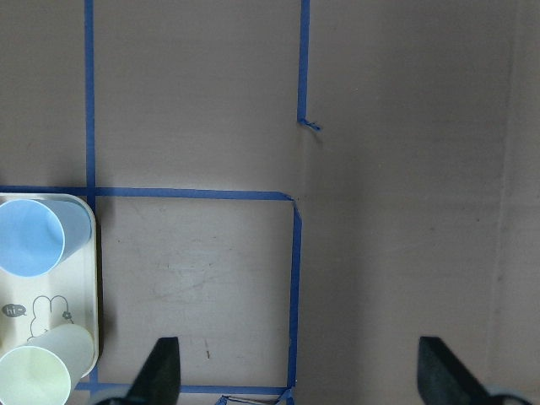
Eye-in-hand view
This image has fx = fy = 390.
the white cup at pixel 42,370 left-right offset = left by 11.0 in
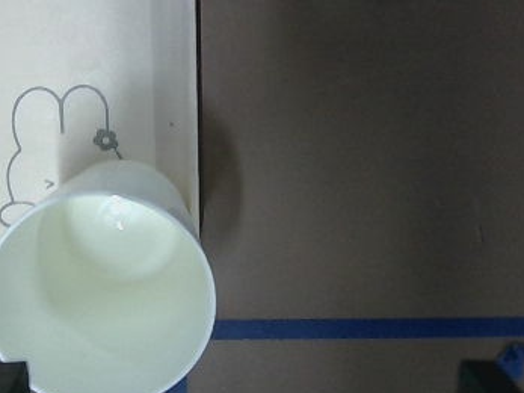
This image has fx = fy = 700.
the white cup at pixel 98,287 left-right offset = left by 2.2 in
